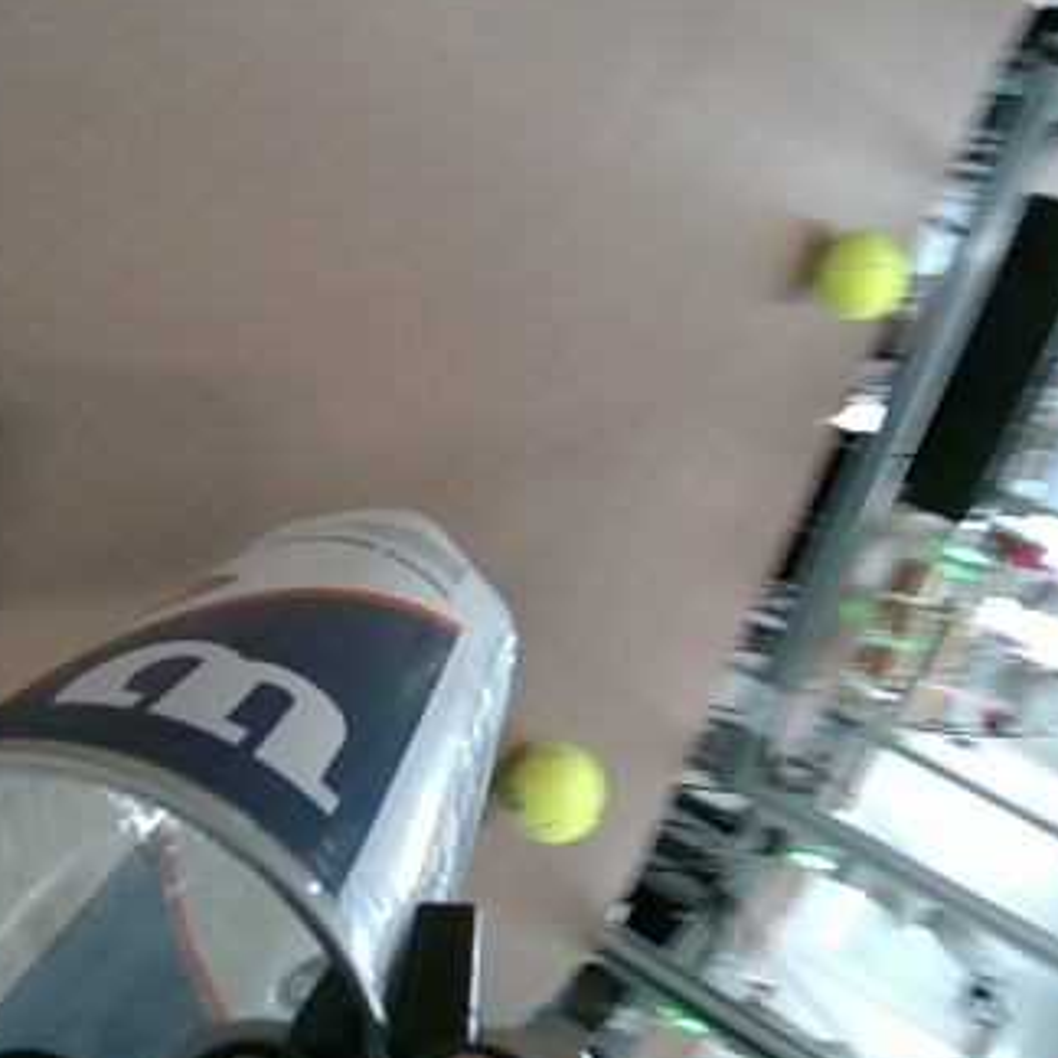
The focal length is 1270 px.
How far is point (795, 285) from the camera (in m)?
0.969
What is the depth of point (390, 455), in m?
0.531
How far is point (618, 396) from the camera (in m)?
0.736
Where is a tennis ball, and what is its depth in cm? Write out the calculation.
Pixel: (550, 785)
Edge pixels: (516, 753), (590, 827)
Span in the image = √((590 - 516)² + (827 - 753)²) = 105 px
Actual span ≈ 7.1 cm
Depth = focal length × actual span / span in the image = 1270 × 7.1 / 105 = 85.9 cm
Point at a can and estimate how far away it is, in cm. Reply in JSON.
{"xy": [207, 817], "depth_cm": 12.7}
